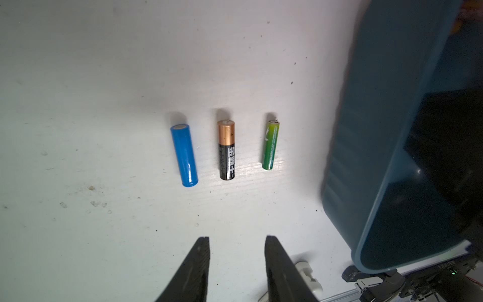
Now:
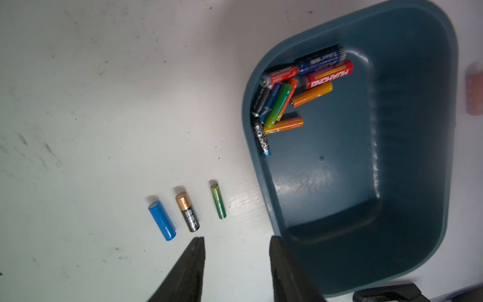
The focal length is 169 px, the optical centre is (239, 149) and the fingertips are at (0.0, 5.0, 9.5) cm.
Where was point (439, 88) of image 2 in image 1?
out of view
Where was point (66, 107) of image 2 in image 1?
out of view
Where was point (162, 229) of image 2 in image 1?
[183, 167]
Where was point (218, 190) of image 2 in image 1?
[277, 129]
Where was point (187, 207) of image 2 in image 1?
[230, 143]
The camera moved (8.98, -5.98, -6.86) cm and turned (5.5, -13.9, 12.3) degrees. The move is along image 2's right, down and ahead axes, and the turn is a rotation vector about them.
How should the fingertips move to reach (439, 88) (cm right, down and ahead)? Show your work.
Same point in image 1: out of view, so can't triangulate
Depth ≈ 13.7 cm
Right of the camera ≈ 16.3 cm
Down from the camera ≈ -4.6 cm
Offset = (right, down, depth) - fingertips = (16.3, -4.6, 13.7) - (0.0, 5.0, 9.5) = (16.3, -9.6, 4.2) cm
Would the fingertips close on that exact spot? no
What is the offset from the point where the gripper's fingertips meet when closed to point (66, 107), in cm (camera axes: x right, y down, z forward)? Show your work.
Same point in image 1: out of view, so can't triangulate
Depth ≈ 17.4 cm
Right of the camera ≈ -17.8 cm
Down from the camera ≈ -4.0 cm
Offset = (right, down, depth) - fingertips = (-17.8, -4.0, 17.4) - (0.0, 5.0, 9.5) = (-17.8, -9.0, 7.9) cm
Would the fingertips close on that exact spot? no
